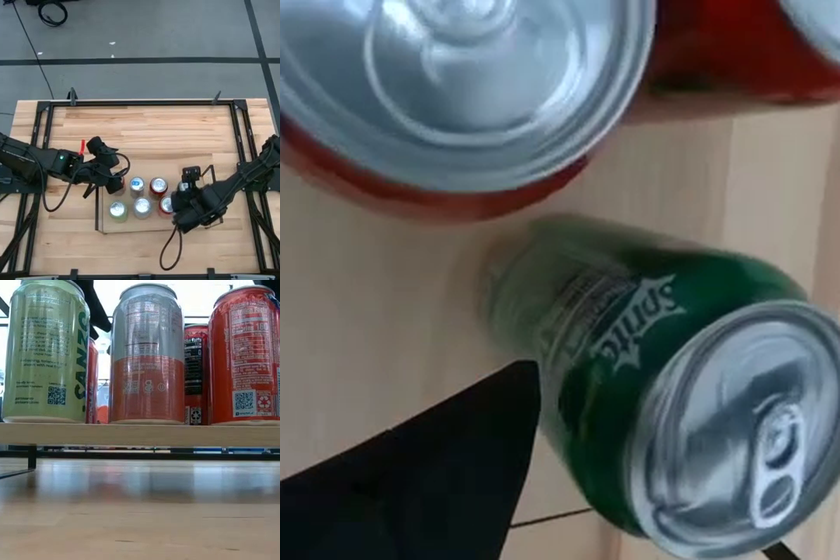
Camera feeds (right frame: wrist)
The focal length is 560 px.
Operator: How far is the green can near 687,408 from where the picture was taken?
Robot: about 9.3 cm
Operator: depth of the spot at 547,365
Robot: about 13.0 cm
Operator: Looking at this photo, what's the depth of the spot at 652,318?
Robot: about 10.2 cm
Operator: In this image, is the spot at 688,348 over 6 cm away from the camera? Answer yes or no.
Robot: yes
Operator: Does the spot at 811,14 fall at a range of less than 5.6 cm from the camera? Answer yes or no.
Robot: no
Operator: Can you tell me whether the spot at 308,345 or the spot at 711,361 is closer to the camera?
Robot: the spot at 711,361
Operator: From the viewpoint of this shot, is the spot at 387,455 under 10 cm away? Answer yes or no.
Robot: yes
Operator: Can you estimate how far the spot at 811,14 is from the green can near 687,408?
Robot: about 7.0 cm
